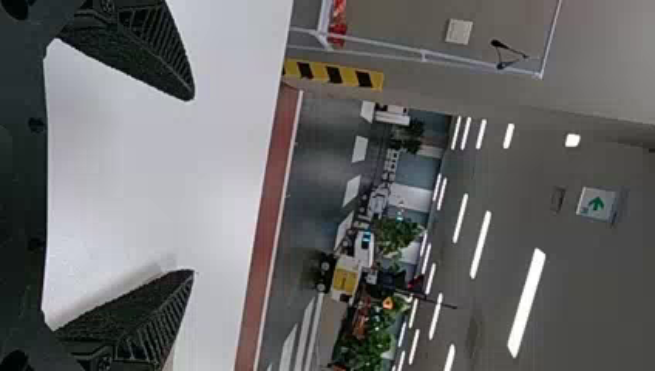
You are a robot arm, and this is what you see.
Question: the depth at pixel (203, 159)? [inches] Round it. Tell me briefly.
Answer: The distance between the lens and pixel (203, 159) is 15 inches.

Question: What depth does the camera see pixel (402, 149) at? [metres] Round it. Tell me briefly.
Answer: Looking through the camera, pixel (402, 149) is about 13.50 metres away.

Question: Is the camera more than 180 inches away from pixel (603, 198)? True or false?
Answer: False.

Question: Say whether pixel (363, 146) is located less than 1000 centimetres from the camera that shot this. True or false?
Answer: True.

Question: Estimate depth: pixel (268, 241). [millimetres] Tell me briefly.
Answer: Pixel (268, 241) has a depth from the camera of 3142 millimetres.

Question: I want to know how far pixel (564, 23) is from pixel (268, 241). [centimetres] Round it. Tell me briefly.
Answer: The Euclidean distance from pixel (564, 23) to pixel (268, 241) measures 267 centimetres.

